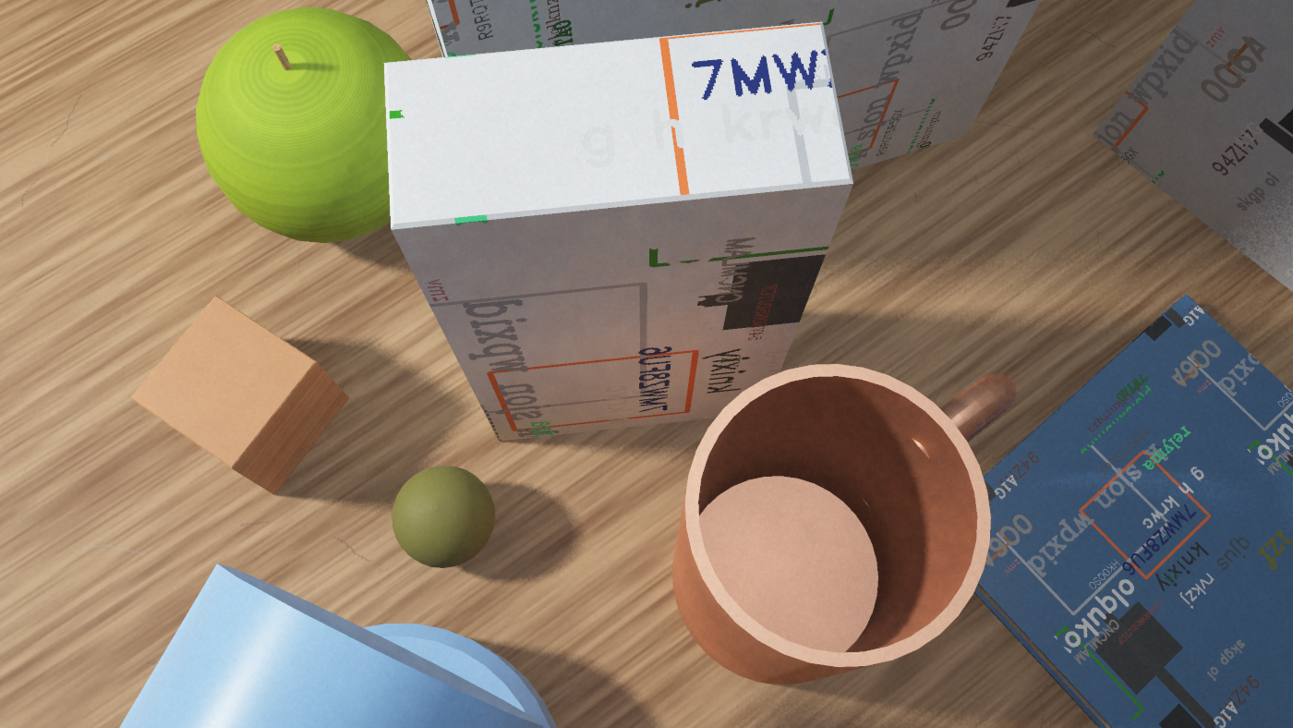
Compute the depth of the spot at pixel x=1165, y=445 in camera coordinates. Report lengths in inches. Reply in plain English.
=> 14.1 inches.
Could you estimate how far the block at x=242, y=394 is from the camera? Report lengths in inches. Reply in plain English.
=> I'd estimate 13.0 inches.
how far is the block at x=242, y=394 from the spot at pixel x=190, y=399 in real life
Report lengths in inches. Reply in plain English.
=> 0.6 inches
Camera distance of the box at x=618, y=217? Report lengths in inches. Reply in plain English.
=> 8.5 inches, roughly.
distance the spot at pixel x=324, y=345 and the spot at pixel x=1036, y=650
Report lengths in inches. Reply in plain English.
=> It's about 10.1 inches.
Along the viewing direction, how far away is the ball at x=443, y=516? Report lengths in inches. Reply in plain English.
=> Somewhere near 12.9 inches.
What's the depth of the mug at x=833, y=522 in this frame? Report lengths in inches. Reply in plain English.
=> It's 14.0 inches away.
Which is closer: the spot at pixel x=513, y=157, the spot at pixel x=324, y=345? Reply in plain English.
=> The spot at pixel x=513, y=157, by the look of it.
